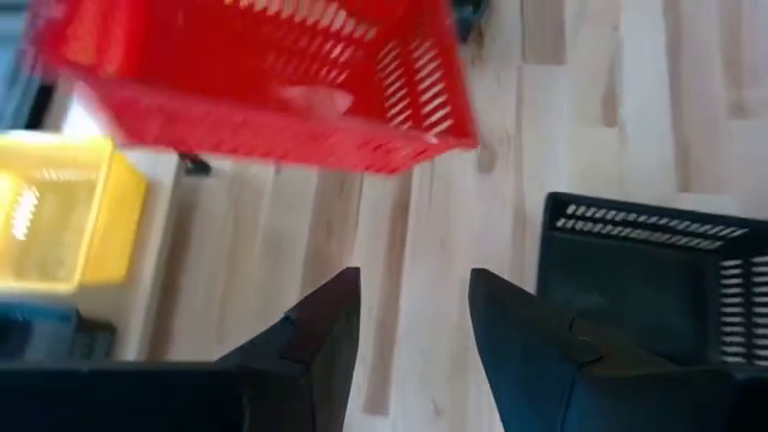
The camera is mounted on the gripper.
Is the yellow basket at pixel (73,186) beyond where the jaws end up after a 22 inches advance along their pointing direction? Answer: No
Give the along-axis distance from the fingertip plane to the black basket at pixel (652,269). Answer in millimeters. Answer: 174 millimeters
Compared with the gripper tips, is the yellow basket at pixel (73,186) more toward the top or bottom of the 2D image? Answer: Top
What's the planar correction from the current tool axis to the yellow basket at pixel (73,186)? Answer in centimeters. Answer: Left 29.1 centimeters; down 3.4 centimeters
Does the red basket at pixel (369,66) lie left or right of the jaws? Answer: Left
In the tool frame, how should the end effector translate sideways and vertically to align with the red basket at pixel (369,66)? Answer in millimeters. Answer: Left 24 millimeters; up 64 millimeters
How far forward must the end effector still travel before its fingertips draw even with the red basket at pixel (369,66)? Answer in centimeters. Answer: 20.1 centimeters
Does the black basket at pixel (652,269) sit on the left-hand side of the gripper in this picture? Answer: No
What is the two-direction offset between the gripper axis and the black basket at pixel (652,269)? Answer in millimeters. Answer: Right 197 millimeters; down 84 millimeters
